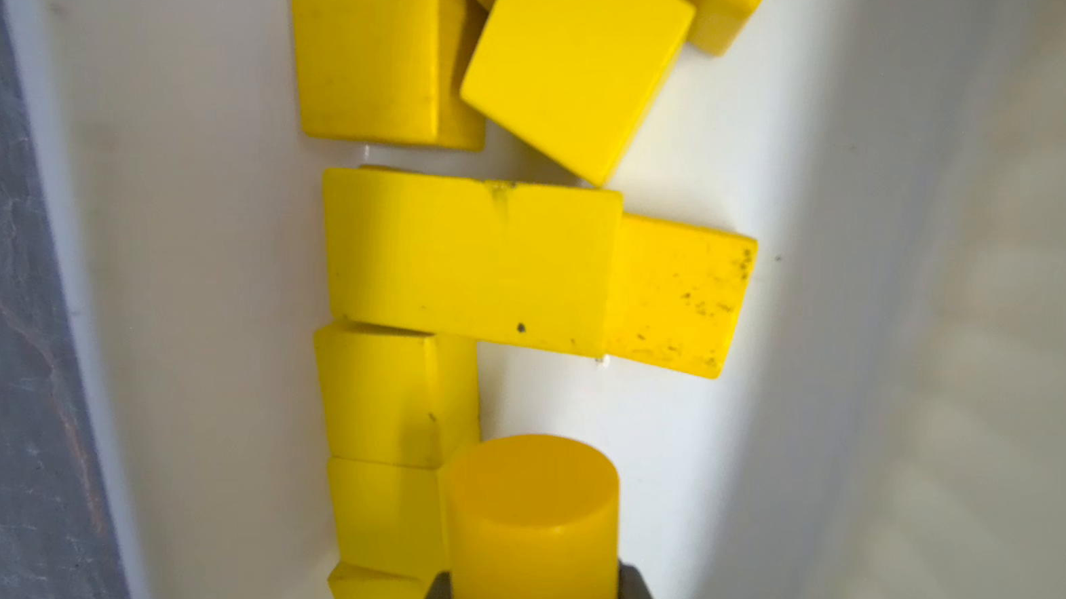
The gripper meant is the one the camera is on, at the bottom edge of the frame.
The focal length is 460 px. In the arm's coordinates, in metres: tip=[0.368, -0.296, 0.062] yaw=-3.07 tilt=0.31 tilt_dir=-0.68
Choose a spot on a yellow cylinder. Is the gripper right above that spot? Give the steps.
Yellow cylinder: at (532, 500)
Spot straight below the gripper: (526, 595)
Error right in the picture ≈ 0.006 m
Error up in the picture ≈ 0.035 m
Picture right, in the arm's axes = (cos(yaw), sin(yaw)) = (cos(-3.07), sin(-3.07)) = (-0.997, -0.072)
Picture up, in the arm's axes = (-sin(yaw), cos(yaw)) = (0.072, -0.997)
Move = error right × picture right + error up × picture up = 0.006 × (-0.997, -0.072) + 0.035 × (0.072, -0.997) = (-0.003, -0.035) m
Goal = tip + move = (0.368, -0.296) + (-0.003, -0.035) = (0.365, -0.331) m
Length of the move = √((-0.003)² + (-0.035)²) = 0.035 m
Lined up (within 0.02 m)? 0.035 ≥ 0.02, so no
